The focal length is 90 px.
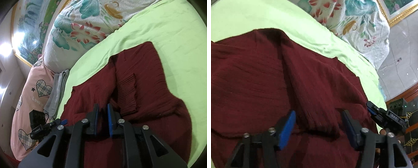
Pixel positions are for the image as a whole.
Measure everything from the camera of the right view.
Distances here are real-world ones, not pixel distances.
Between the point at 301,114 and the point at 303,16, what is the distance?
0.38 metres

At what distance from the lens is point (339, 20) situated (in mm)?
402

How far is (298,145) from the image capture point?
0.12m

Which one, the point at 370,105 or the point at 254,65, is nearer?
the point at 254,65

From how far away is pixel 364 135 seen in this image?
0.213 feet

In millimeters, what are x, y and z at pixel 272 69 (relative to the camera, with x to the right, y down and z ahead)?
(-74, -26, 154)

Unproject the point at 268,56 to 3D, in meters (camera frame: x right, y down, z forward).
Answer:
(-0.088, -0.053, 0.157)

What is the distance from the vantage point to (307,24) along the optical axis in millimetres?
323

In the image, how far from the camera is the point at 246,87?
113mm

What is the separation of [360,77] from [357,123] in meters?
0.43

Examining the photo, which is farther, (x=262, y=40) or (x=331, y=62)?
(x=331, y=62)

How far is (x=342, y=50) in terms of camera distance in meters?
0.43

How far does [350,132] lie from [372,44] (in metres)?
0.76

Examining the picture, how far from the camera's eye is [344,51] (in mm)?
437

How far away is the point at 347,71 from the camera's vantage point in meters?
0.37

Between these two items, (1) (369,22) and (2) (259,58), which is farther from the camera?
(1) (369,22)

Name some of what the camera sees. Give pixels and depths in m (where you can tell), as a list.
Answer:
- dark red knit sweater (248, 76): 0.121 m
- light green bed sheet (244, 15)
- floral quilt (358, 15): 0.401 m
- ribbed sleeve cuff (320, 119)

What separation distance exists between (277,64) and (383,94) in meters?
2.13
